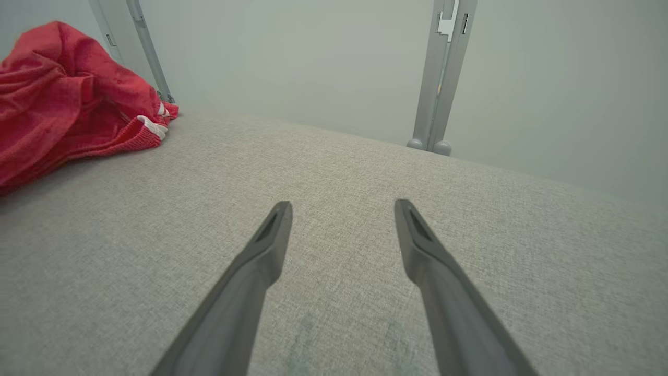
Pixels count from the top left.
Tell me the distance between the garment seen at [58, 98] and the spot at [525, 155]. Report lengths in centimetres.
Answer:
76.3 cm
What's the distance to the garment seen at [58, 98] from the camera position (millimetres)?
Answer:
266 mm
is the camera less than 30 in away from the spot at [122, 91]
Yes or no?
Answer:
Yes
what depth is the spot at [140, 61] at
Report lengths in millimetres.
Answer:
907 mm
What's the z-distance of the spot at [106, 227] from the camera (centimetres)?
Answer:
20.9 cm
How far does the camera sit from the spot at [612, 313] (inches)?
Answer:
5.6 in
